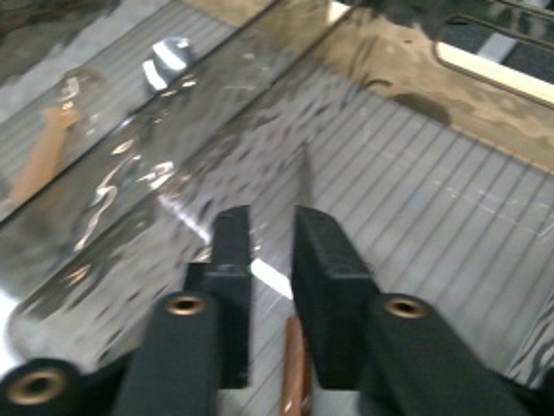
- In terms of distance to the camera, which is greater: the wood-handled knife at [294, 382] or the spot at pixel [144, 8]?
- the spot at pixel [144, 8]
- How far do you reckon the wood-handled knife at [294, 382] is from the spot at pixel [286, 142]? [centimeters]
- approx. 12.6 centimeters
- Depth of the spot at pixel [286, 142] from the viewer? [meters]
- approx. 0.238 meters
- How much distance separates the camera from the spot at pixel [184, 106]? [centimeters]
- approx. 20.5 centimeters
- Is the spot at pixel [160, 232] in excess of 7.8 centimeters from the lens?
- yes
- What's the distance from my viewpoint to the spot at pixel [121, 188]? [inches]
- approx. 7.9 inches
